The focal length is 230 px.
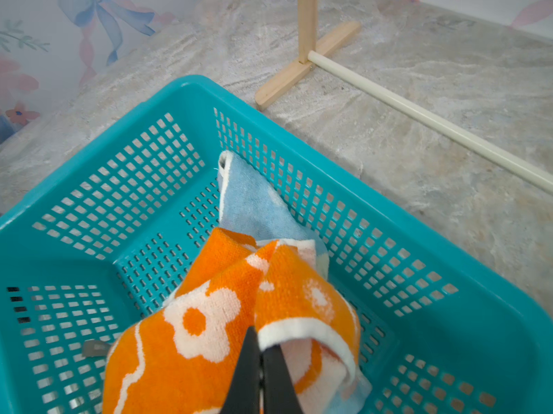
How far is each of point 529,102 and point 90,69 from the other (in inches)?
30.72

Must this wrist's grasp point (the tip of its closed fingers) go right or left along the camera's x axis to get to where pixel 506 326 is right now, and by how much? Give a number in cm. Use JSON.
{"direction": "right", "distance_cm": 13.3}

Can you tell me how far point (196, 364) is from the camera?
0.345ft

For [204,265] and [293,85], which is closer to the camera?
[204,265]

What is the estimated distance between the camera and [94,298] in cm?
24.3

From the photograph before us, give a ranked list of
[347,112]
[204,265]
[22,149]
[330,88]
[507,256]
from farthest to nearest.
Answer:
1. [22,149]
2. [330,88]
3. [347,112]
4. [507,256]
5. [204,265]

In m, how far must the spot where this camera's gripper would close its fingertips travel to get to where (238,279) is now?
0.03

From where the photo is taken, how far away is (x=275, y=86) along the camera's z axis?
35.9 cm

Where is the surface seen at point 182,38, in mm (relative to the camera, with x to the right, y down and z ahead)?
(-194, -323, 469)

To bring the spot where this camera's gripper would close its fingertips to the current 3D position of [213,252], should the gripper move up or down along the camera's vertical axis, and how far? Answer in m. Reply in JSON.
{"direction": "up", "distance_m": 0.021}

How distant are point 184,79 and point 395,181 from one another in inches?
10.46

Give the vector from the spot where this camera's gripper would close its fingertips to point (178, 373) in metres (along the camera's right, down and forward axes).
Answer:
(-0.044, 0.023, 0.013)

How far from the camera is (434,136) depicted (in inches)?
11.98

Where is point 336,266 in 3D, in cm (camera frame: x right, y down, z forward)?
(6.0, 5.8, 24.1)

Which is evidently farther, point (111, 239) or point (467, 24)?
point (467, 24)

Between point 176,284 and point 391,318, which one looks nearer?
point 391,318

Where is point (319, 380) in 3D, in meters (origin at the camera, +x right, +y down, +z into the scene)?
(0.016, 0.060, 0.086)

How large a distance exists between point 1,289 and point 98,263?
0.284 feet

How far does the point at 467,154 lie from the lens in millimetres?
290

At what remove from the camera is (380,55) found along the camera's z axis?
1.224ft

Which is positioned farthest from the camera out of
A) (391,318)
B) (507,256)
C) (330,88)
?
(330,88)

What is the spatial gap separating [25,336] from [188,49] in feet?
1.56

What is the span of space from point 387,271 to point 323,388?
12.8 centimetres

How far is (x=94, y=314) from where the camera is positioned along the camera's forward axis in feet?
0.75

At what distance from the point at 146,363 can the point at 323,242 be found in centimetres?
16.7

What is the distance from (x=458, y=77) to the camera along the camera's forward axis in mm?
337

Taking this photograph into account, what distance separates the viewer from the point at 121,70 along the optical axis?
452 millimetres
